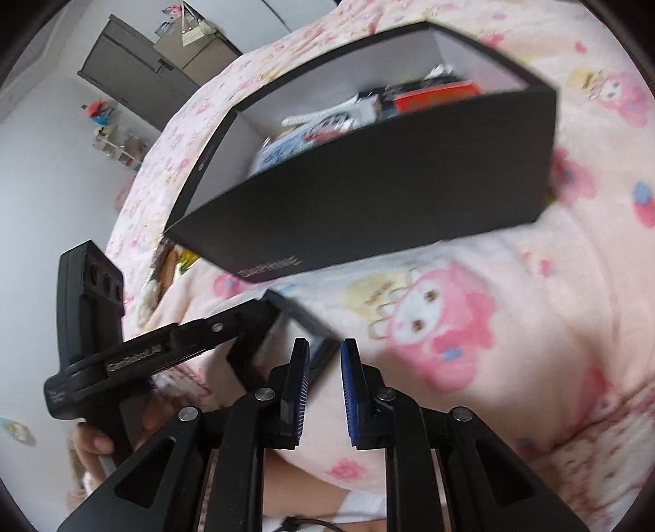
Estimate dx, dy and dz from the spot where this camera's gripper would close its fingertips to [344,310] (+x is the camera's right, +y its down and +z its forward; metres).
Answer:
(0.012, -0.017, 0.036)

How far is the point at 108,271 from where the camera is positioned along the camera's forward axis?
0.132 meters

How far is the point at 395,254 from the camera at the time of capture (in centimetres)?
18.5

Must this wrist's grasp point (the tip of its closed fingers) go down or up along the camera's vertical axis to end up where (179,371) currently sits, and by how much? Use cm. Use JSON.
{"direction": "down", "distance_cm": 3.6}

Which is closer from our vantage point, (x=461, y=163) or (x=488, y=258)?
(x=461, y=163)

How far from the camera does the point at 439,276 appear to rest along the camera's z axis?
0.147 meters

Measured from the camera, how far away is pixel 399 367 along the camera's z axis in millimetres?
133

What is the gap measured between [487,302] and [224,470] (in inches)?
5.69

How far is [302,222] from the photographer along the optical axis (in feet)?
0.540

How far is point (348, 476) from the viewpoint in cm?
12.6

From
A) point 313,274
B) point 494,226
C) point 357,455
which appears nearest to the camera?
point 357,455

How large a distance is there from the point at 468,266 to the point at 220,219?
0.172 metres

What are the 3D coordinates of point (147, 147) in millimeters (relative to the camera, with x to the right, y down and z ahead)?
(-1850, -1392, 1882)

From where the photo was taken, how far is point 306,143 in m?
0.245

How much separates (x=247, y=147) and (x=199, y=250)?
0.185 m

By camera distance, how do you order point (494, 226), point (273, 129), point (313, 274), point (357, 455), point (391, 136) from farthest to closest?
point (273, 129) > point (313, 274) > point (494, 226) > point (357, 455) > point (391, 136)

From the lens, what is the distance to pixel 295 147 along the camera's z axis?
254 millimetres

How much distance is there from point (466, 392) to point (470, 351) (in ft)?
0.074

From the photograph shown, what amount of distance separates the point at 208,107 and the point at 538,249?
101.3cm

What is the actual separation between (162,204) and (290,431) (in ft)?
2.218

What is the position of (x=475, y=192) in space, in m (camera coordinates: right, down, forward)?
(0.089, -0.052, 0.124)

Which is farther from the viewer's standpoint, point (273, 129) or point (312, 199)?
point (273, 129)

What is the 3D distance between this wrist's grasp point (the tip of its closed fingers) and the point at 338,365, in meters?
0.025

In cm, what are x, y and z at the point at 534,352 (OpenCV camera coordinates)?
(11.3, 3.9, 9.7)

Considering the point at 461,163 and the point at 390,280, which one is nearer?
the point at 461,163

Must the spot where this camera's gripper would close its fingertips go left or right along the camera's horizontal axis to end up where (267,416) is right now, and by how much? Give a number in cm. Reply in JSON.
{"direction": "left", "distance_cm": 2.0}

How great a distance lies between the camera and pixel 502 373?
103 millimetres
